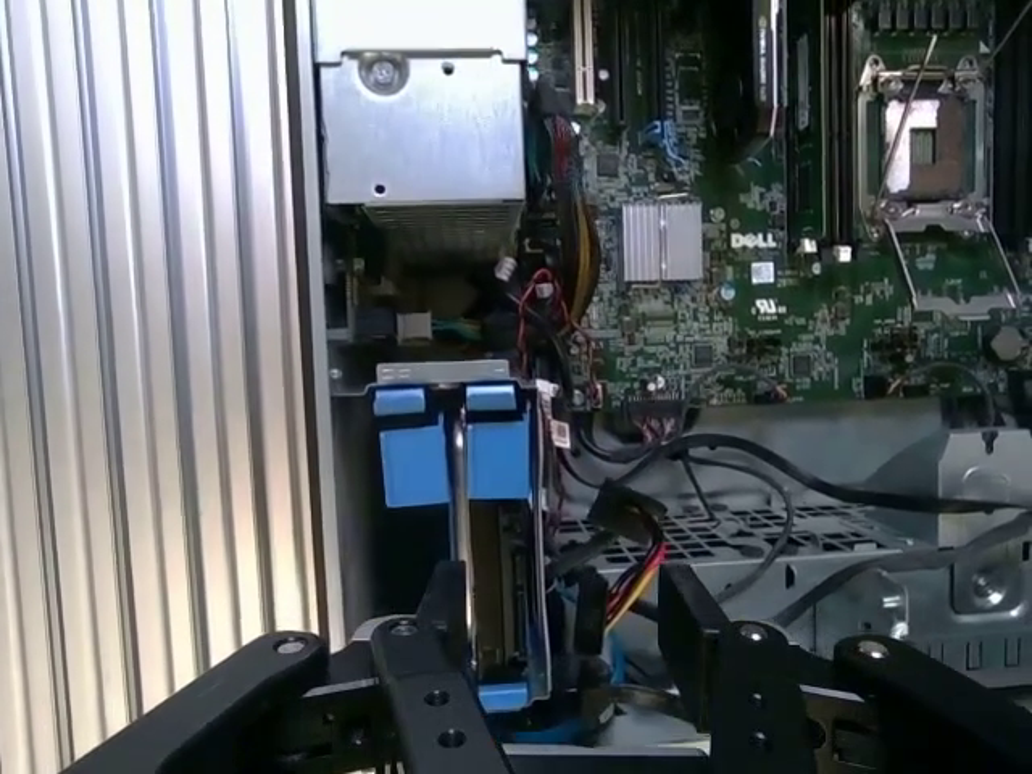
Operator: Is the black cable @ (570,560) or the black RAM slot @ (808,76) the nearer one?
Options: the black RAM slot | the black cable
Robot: the black cable
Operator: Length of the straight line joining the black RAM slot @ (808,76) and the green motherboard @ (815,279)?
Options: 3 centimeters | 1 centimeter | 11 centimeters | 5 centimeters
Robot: 11 centimeters
